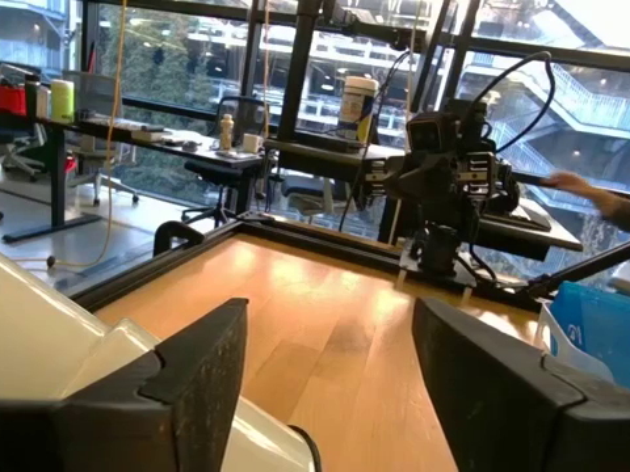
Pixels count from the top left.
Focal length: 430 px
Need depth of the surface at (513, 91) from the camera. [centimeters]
The range from the camera to the surface at (513, 91) is 279.7 centimeters.

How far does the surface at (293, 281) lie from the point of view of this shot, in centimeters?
The surface at (293, 281) lies at roughly 63.7 centimeters from the camera.

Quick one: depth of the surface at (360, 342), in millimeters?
The surface at (360, 342) lies at roughly 501 millimeters from the camera.

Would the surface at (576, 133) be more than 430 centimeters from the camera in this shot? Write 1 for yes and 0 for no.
0

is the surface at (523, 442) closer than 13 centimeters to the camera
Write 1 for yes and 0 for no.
1

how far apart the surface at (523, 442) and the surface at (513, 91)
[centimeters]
Measured point to point, the surface at (523, 442) and the surface at (513, 91) are 314.0 centimeters apart.

